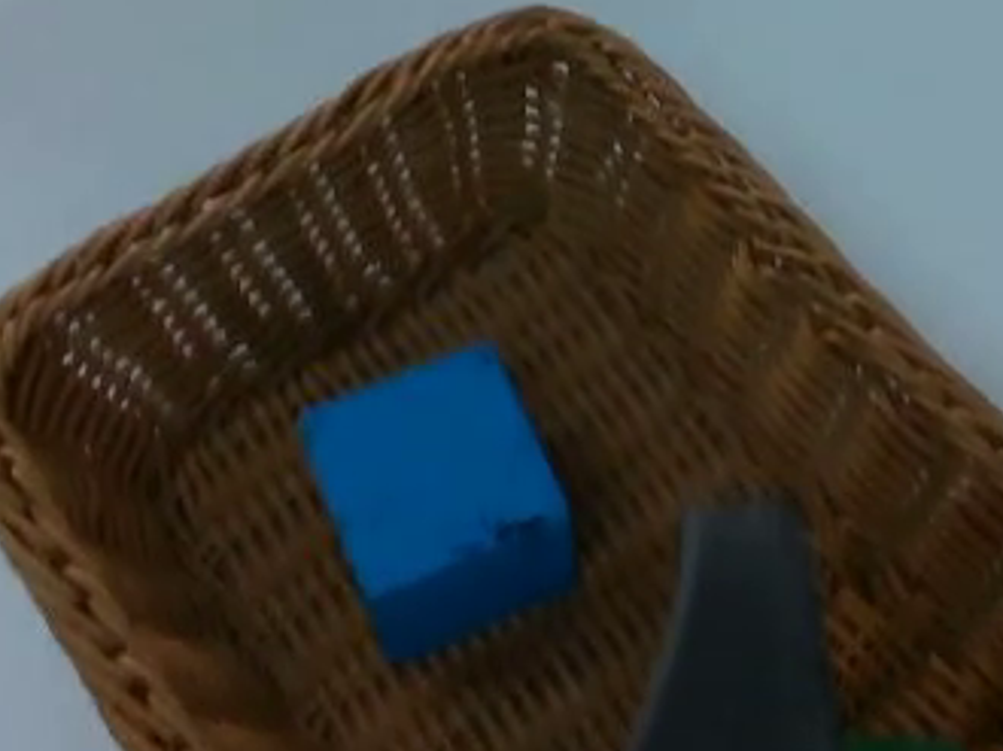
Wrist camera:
how far and which way, in camera directions (left/right, up/down, forward/back), is the basket at (518, 186) from the blue cube at (436, 481)?
[A] 17 millimetres right, 64 millimetres down and 88 millimetres forward
[B] 17 millimetres right, 64 millimetres up and 88 millimetres forward
Answer: [B] 17 millimetres right, 64 millimetres up and 88 millimetres forward
Looking at the gripper camera image, is the blue cube at (436, 481) wider than 90 millimetres?
[A] No
[B] Yes
Answer: [A] No
